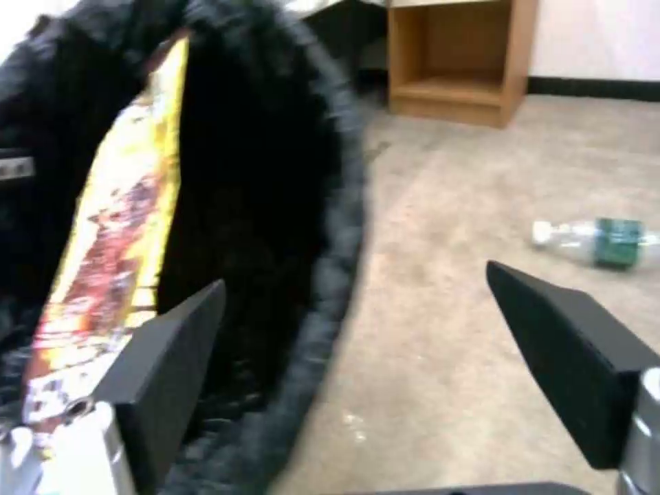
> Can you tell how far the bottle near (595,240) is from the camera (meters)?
0.569 meters
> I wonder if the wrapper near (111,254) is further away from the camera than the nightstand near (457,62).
no
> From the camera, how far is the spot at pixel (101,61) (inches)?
9.6 inches
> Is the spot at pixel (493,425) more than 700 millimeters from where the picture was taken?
no
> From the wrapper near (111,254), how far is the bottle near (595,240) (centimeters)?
68.4 centimeters
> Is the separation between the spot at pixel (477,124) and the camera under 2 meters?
yes
